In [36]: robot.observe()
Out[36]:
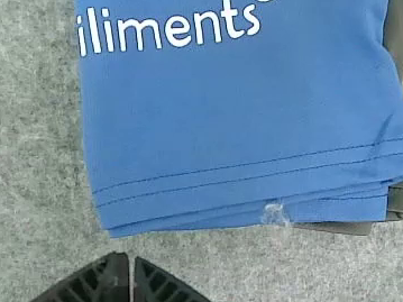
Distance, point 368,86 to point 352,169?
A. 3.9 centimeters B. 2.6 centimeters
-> A
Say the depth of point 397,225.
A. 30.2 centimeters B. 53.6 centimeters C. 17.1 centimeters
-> A
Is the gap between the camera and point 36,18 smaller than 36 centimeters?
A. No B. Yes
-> B
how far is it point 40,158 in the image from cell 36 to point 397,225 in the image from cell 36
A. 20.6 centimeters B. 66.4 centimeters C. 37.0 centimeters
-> A
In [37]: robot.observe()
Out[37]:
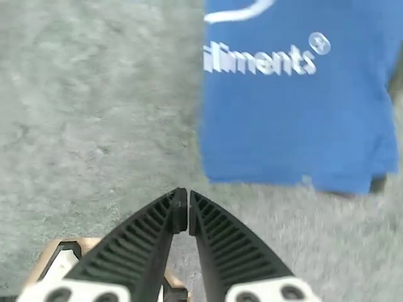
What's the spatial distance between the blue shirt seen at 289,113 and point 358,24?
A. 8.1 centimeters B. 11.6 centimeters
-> A
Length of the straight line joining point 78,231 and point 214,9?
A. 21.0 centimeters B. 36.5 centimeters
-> A
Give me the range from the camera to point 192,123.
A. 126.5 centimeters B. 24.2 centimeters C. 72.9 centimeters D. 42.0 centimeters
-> B
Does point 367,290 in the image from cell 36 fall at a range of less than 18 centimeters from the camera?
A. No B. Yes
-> A
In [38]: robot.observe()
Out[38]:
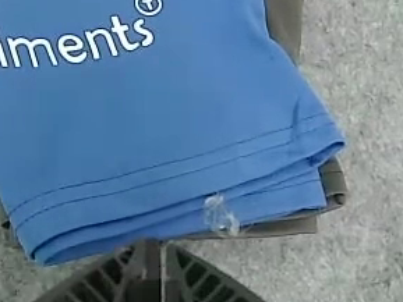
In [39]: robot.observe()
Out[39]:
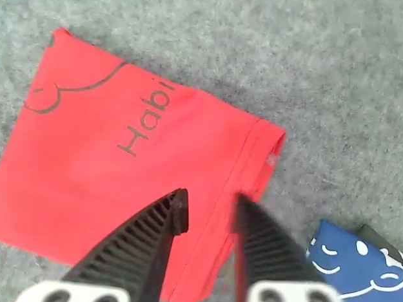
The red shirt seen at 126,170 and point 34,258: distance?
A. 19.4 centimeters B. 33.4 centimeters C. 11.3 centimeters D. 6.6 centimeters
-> C
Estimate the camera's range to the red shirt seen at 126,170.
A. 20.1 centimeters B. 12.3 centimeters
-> A
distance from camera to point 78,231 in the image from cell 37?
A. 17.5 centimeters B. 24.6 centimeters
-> B
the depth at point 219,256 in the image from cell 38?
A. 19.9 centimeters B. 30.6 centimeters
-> B
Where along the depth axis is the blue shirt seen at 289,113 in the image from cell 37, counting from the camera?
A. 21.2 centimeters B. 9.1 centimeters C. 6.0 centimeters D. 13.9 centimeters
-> A
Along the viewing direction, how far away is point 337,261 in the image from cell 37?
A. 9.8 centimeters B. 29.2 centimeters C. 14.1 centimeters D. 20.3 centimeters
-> B
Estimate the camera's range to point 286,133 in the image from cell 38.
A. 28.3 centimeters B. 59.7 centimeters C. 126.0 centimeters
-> A
